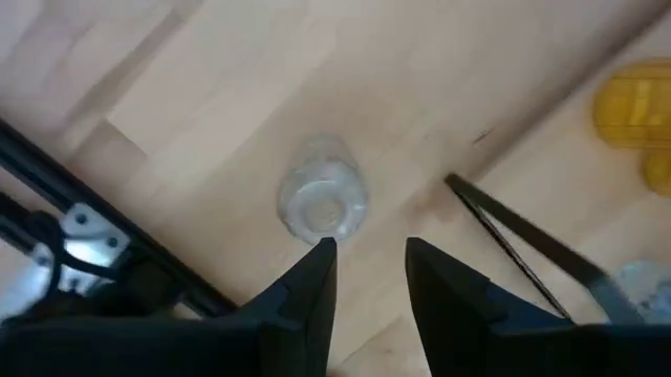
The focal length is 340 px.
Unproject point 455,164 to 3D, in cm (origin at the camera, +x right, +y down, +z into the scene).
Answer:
(10.9, -2.5, 31.5)

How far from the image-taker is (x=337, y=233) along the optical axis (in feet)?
0.624

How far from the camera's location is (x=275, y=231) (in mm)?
323

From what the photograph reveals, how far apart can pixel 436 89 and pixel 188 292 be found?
0.288m

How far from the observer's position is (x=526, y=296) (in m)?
0.363

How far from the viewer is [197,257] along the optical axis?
325 mm

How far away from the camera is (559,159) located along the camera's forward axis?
0.271 m

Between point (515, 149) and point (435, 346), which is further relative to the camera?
point (515, 149)

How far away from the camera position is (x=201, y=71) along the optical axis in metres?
0.277

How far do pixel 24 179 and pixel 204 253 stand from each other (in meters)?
0.154

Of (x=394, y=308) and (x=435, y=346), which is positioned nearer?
(x=435, y=346)

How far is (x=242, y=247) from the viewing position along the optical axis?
0.325 meters

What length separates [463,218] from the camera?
0.331 metres

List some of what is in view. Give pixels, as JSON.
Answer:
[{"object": "clear vase", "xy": [322, 199]}]

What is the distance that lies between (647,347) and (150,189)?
0.335m

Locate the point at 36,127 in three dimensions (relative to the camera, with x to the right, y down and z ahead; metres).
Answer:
(-0.254, -0.055, 0.282)

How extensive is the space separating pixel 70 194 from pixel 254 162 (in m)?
0.152

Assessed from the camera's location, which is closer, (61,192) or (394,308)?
(61,192)
